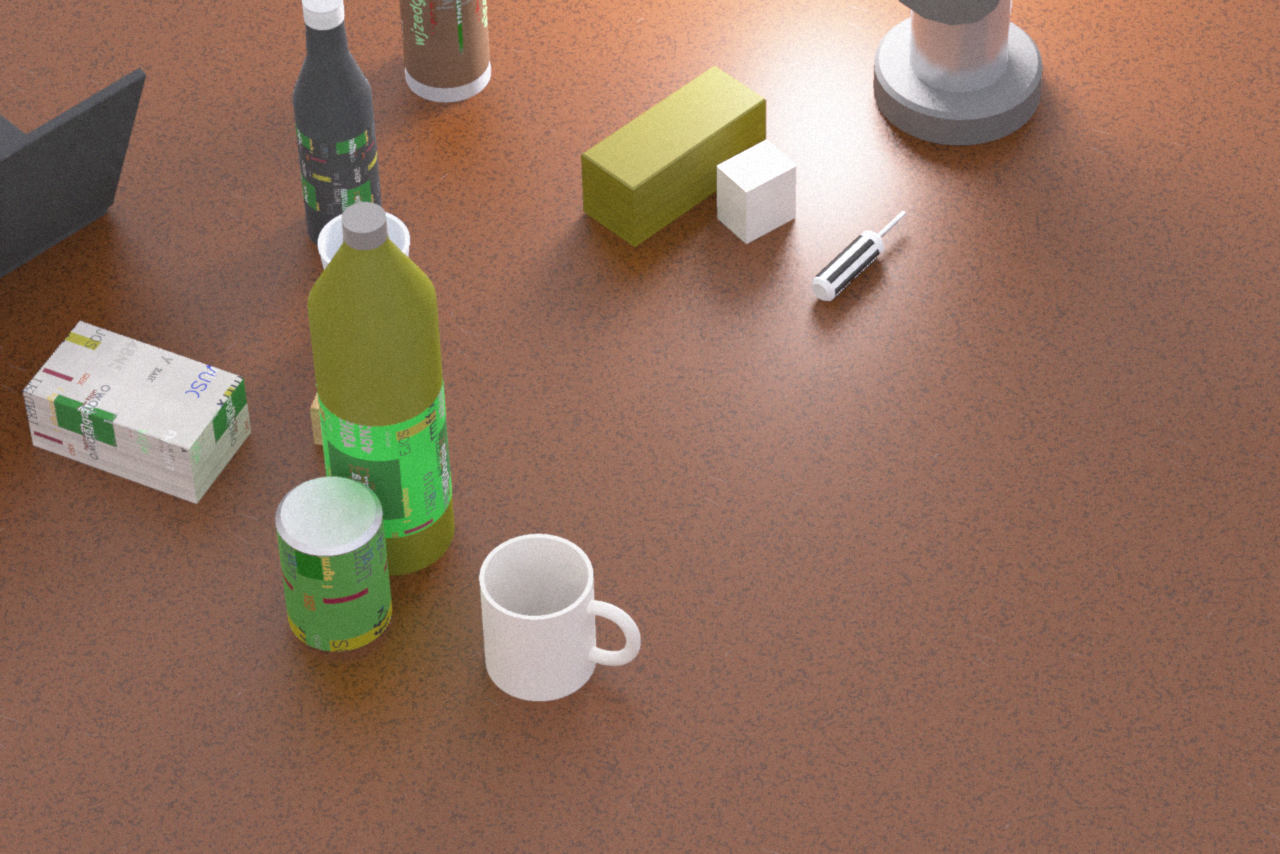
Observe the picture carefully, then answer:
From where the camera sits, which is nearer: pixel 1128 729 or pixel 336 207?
pixel 1128 729

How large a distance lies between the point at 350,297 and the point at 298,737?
0.314 m

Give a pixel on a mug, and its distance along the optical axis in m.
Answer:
[545,618], 2.633 m

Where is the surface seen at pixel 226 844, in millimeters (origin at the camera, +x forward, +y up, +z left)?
(2615, -282, 279)

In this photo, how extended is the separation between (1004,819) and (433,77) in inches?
33.22

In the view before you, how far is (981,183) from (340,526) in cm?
66.6

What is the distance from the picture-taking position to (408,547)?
2761 mm

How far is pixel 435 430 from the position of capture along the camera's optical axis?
106.36 inches

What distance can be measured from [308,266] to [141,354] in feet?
0.647

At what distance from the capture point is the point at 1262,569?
2.767 metres

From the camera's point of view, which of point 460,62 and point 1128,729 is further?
point 460,62

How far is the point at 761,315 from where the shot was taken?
9.692 ft

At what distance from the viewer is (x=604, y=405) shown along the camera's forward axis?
2.892 meters

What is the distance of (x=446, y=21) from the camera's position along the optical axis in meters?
3.068

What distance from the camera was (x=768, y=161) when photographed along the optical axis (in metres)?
2.992

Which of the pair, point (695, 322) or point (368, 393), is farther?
point (695, 322)

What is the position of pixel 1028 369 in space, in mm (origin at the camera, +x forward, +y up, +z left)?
(2909, 43, -292)

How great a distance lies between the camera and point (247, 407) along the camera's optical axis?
2858 millimetres
